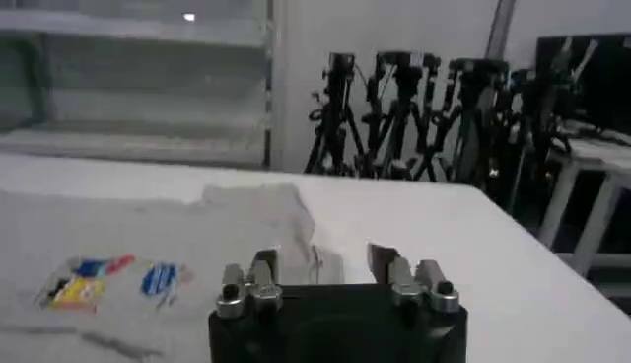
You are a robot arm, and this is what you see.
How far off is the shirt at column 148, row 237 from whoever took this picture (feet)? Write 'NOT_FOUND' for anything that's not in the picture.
1.5

